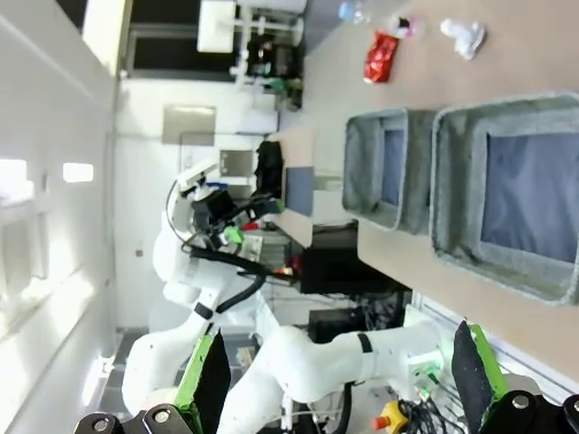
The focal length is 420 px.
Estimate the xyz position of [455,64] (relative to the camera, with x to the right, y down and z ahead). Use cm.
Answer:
(27.9, -26.0, 64.2)

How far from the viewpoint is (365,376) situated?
0.879 meters

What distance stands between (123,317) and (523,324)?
6.102m

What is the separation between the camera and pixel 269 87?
4993 millimetres

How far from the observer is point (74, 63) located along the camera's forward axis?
3.535 meters

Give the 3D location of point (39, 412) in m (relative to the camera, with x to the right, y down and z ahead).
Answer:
(-1.834, 1.399, 2.431)

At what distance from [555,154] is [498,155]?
111 mm

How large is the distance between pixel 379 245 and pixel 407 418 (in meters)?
0.472

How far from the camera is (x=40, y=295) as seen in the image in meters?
2.803

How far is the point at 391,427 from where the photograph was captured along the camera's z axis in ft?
3.268

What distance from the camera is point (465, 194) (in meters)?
0.607

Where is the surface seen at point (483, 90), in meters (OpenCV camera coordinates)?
(0.293, -0.196, 0.574)

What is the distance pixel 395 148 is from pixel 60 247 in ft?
11.124

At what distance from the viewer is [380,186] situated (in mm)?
931

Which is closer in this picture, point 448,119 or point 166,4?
point 448,119

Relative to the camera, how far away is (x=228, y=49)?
15.226 ft

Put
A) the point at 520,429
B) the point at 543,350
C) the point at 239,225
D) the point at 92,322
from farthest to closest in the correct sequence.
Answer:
the point at 92,322
the point at 239,225
the point at 543,350
the point at 520,429

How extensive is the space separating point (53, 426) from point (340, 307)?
2.435m

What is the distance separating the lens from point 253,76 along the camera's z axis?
4.592 m

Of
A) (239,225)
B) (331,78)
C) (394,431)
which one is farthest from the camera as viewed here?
(331,78)

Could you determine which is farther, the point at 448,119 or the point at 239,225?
the point at 239,225

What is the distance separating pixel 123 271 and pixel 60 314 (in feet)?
8.311

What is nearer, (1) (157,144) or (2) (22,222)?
(2) (22,222)
